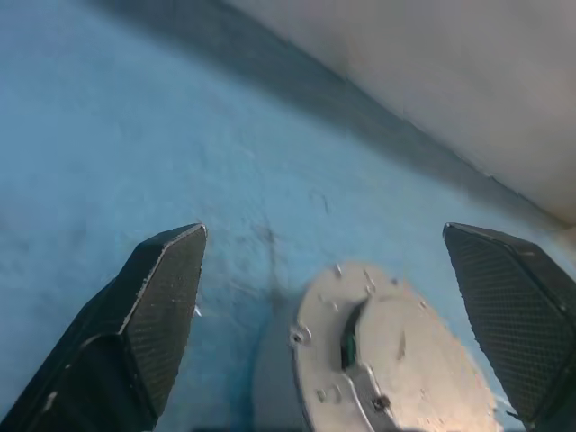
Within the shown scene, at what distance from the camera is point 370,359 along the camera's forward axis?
0.115 m

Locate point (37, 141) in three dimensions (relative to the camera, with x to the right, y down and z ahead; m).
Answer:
(-0.108, -0.033, 0.151)

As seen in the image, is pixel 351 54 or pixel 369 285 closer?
pixel 369 285

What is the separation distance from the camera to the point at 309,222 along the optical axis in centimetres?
23.5

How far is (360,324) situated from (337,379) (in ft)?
0.066

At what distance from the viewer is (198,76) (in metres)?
0.251

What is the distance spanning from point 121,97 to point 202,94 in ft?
0.199

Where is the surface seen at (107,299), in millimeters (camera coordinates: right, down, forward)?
(-33, 15, 65)

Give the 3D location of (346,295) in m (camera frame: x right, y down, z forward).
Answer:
(0.023, 0.031, 0.140)

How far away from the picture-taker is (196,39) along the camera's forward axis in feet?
0.912

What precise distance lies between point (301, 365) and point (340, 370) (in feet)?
0.048

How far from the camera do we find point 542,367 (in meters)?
0.064

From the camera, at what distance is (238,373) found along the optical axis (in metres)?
0.140

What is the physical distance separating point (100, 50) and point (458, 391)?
24.7 centimetres

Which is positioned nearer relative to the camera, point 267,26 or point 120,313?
point 120,313

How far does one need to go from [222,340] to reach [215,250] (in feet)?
0.152

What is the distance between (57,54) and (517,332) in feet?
0.746

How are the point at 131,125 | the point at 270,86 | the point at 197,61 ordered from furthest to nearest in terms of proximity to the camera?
the point at 270,86
the point at 197,61
the point at 131,125

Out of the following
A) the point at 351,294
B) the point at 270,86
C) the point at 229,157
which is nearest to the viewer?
the point at 351,294

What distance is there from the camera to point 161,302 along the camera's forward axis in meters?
0.074

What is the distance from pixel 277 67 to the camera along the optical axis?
34.4 centimetres

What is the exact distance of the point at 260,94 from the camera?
0.293 metres

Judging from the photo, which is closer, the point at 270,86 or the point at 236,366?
the point at 236,366
